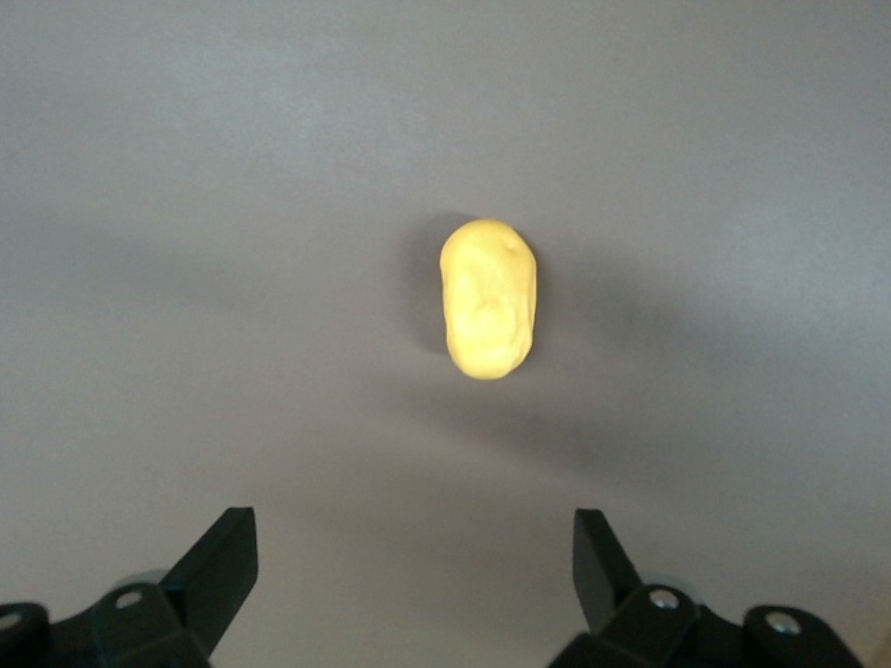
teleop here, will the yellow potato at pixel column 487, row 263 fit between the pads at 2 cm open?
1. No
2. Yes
1

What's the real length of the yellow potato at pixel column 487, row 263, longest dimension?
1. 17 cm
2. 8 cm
2

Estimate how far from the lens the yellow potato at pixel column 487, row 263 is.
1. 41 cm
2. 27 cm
2

